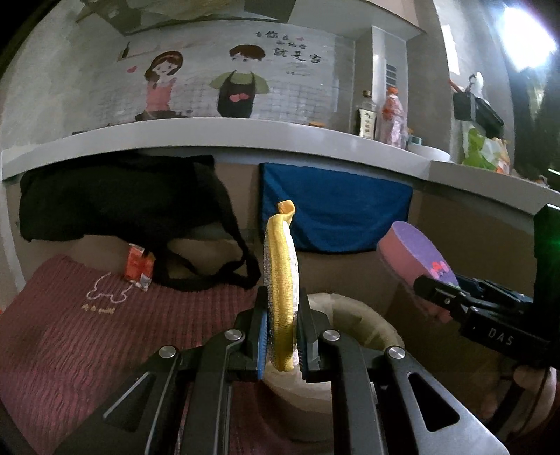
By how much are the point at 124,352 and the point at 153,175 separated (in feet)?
1.00

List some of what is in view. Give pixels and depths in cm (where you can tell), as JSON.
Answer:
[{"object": "black bag", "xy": [116, 200], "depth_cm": 31.9}, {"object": "grey counter", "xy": [245, 137], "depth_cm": 33.3}, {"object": "dark red mat", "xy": [88, 329]}, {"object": "small red carton", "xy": [139, 267], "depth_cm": 36.3}]

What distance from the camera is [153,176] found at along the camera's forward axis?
13.02 inches

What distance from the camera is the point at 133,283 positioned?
1.238 feet

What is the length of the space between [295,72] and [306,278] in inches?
34.88

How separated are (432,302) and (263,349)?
0.14 meters

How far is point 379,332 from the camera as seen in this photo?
0.34 meters

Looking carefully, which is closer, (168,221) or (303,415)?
(303,415)

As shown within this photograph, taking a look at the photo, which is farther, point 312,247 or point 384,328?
point 312,247

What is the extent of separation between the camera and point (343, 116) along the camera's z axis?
87.3cm

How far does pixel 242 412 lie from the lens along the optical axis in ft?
0.62

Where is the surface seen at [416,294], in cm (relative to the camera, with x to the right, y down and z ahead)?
(11.1, 4.7, 14.6)

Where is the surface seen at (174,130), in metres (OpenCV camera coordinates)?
(-0.183, -0.184, 0.306)

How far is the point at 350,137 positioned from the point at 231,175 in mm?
234

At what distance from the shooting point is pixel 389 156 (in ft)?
1.25

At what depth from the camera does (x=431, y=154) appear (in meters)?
0.46

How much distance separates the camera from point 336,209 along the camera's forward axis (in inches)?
16.48
